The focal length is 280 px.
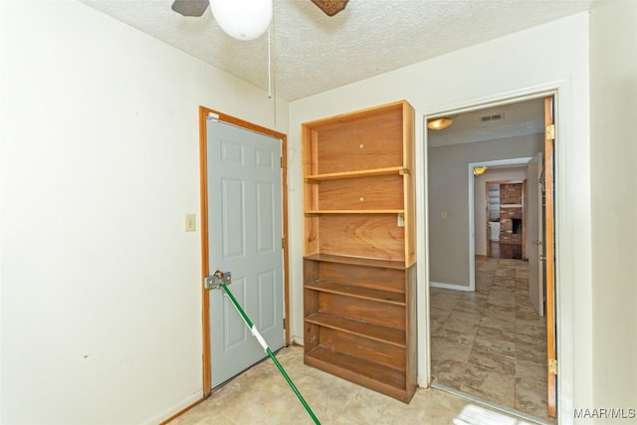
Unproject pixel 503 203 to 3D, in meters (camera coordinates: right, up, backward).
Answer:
(5.97, 0.29, -9.02)

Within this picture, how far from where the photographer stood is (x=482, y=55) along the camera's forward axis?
1844 millimetres

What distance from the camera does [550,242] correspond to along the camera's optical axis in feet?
5.92

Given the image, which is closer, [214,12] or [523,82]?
[214,12]

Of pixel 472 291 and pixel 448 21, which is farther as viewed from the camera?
pixel 472 291

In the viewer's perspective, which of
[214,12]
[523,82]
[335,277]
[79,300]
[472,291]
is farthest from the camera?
[472,291]

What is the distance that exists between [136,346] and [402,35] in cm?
248

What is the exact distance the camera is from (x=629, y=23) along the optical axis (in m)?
1.12

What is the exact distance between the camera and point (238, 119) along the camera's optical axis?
7.34ft

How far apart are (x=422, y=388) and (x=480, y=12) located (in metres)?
2.48

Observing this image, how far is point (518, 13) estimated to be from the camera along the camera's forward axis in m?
1.55

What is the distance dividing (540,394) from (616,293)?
1.17 metres

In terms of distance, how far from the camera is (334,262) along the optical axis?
2.26m

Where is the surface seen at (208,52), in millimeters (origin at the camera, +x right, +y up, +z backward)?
(-745, 1085, -1890)

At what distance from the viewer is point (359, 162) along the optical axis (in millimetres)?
2330

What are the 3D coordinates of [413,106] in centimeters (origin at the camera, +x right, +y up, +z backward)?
(72, 81, -211)

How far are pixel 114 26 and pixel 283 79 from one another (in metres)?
1.13

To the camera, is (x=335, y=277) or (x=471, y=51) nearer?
(x=471, y=51)

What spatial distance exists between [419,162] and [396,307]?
43.9 inches

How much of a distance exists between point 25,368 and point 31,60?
1402mm

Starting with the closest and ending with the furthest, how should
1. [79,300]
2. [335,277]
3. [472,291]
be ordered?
[79,300] → [335,277] → [472,291]

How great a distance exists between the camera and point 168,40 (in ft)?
5.75

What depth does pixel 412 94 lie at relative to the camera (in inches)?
83.3
